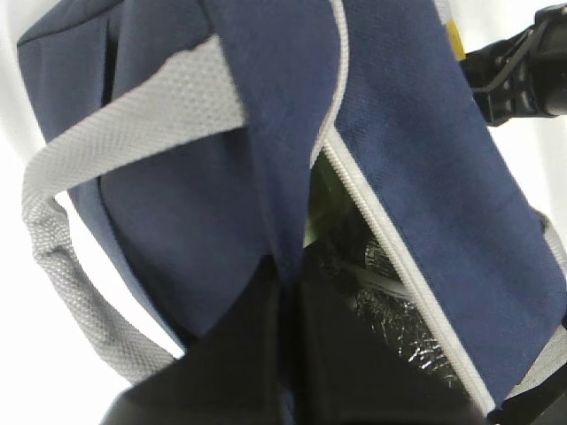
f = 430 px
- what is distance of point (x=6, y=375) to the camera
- about 30 cm
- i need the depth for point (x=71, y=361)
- about 31 cm
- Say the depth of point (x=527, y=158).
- about 45 cm
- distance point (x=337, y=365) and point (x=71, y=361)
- about 31 cm
